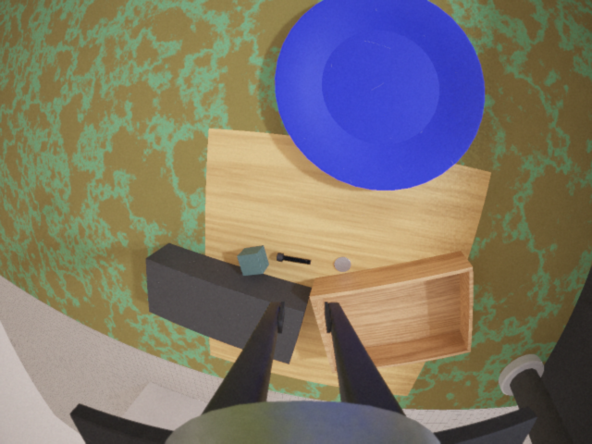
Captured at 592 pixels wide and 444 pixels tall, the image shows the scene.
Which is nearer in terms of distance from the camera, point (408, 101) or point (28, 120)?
point (408, 101)

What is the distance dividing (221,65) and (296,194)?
0.197m

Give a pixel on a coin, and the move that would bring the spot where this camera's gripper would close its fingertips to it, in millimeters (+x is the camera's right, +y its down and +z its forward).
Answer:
(342, 264), offset (57, 10, 229)

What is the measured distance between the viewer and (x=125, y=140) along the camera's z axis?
39.9 centimetres

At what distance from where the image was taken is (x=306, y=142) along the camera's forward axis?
329mm

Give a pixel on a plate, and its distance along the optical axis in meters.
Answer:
(379,91), 0.308 meters

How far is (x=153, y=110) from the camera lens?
375 millimetres

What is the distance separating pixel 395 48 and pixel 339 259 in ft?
0.893

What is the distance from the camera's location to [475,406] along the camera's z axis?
42.2cm

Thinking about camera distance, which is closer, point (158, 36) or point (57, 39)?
point (158, 36)

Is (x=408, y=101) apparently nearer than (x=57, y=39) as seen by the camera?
Yes

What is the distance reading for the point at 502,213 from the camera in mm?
320

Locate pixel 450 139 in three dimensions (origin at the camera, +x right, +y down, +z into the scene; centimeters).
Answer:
(17.6, -9.4, 29.6)

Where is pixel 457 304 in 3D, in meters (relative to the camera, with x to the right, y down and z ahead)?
(0.229, 0.117, 0.366)

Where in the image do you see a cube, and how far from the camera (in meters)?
(252, 260), 0.379 meters

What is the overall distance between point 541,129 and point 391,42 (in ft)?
0.730

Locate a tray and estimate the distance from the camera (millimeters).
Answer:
(403, 309), 385 millimeters

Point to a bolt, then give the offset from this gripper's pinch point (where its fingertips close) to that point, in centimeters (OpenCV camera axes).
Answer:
(283,257), offset (-2.1, 0.1, 23.6)

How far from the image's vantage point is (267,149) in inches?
14.18

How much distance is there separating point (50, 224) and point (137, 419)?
1.687 m

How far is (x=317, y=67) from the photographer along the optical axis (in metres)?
0.311

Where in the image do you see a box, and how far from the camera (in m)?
(221, 298), 0.369 m

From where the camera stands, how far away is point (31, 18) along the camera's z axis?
36.4cm
